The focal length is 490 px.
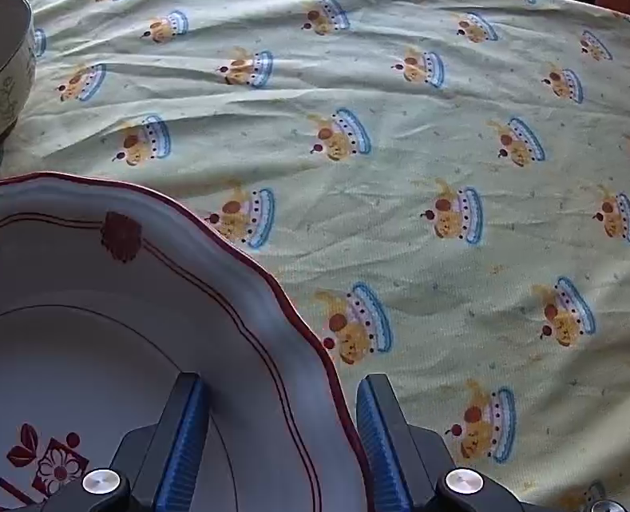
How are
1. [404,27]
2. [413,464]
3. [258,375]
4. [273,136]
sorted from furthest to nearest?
[404,27], [273,136], [258,375], [413,464]

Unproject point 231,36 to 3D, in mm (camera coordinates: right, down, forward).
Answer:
(-57, -155, 320)

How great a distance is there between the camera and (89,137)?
27.4 cm

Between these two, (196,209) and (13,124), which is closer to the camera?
(196,209)

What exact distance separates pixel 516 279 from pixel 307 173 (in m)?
0.13

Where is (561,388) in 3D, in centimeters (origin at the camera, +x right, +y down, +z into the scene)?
(12.8, 6.7, 22.5)

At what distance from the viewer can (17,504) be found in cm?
11.9

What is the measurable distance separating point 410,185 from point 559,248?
0.10 metres

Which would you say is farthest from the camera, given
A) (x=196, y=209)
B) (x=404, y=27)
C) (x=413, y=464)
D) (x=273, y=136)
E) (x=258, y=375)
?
(x=404, y=27)

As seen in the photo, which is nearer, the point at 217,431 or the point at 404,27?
the point at 217,431

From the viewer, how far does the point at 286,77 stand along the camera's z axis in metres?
0.30

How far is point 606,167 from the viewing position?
0.950 feet

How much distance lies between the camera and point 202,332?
4.71 inches

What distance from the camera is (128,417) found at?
0.418ft

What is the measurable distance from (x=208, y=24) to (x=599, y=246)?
0.30m

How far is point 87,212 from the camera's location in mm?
121

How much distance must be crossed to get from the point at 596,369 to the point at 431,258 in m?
0.11

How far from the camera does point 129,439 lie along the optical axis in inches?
3.62

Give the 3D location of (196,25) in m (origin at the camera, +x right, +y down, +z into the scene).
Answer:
(-0.084, -0.168, 0.323)

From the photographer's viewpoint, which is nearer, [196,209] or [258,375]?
[258,375]

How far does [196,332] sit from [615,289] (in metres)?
0.24

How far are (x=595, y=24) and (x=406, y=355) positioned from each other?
35.9 cm

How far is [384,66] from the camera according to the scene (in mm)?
312
